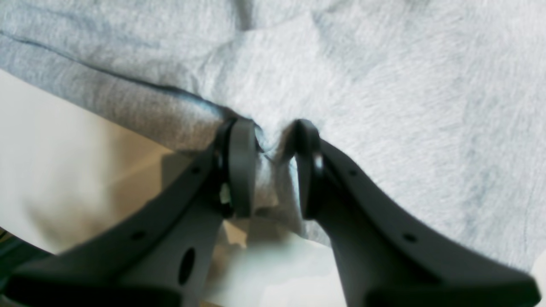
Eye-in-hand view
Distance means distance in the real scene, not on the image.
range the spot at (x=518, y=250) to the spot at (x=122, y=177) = 0.230 m
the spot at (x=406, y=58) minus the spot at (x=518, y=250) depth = -0.027 m
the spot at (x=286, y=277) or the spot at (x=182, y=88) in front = the spot at (x=182, y=88)
